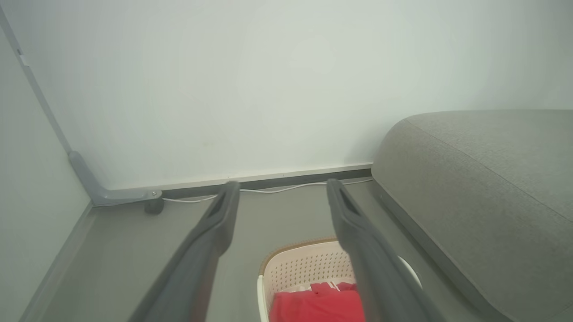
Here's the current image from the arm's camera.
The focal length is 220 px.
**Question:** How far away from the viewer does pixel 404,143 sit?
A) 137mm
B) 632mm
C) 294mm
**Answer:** B) 632mm

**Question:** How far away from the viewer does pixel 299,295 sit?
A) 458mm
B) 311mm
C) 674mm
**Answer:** A) 458mm

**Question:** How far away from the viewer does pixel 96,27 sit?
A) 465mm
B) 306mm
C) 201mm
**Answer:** A) 465mm

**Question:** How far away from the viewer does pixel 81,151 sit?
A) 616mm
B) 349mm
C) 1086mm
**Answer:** A) 616mm

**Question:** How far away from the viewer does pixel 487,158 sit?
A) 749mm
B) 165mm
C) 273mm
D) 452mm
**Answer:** D) 452mm

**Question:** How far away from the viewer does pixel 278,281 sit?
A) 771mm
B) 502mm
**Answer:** B) 502mm

